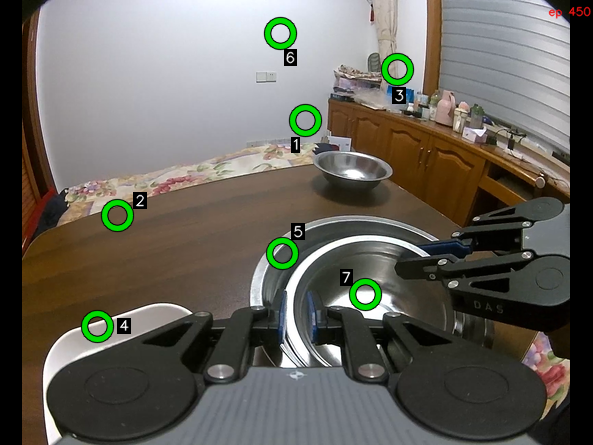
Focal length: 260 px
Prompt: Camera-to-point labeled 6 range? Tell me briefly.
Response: Looks like 1568 mm.

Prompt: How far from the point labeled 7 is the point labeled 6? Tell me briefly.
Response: Roughly 2189 mm in a straight line.

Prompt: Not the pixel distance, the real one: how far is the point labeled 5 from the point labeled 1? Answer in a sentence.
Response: I get 2211 mm.

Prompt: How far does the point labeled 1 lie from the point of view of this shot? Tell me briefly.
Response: Depth: 2124 mm.

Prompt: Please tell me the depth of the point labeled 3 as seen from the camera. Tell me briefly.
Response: Looks like 1686 mm.

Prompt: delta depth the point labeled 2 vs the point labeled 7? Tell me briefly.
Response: 129 mm behind.

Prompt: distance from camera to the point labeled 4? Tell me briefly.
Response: Depth: 146 mm.

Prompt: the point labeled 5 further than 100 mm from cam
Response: Yes.

